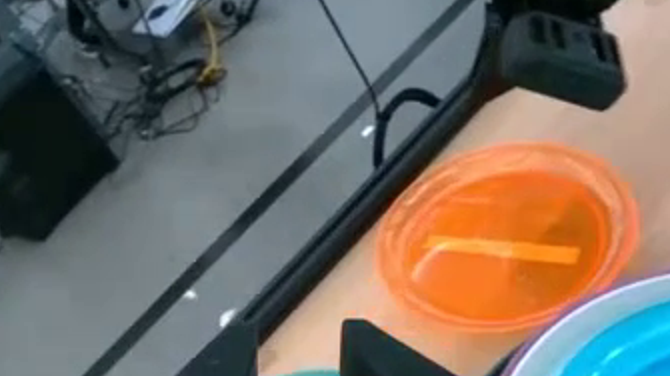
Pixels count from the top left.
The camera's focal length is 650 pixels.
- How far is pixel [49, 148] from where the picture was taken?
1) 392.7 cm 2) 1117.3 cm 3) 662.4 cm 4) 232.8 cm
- 4) 232.8 cm
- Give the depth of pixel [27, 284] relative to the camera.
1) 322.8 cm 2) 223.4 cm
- 2) 223.4 cm
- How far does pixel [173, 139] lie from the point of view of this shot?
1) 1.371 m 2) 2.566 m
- 2) 2.566 m
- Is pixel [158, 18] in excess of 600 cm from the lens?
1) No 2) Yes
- 1) No
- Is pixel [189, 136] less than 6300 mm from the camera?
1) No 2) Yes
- 2) Yes
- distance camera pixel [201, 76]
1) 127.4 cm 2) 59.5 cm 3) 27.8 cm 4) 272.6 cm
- 4) 272.6 cm
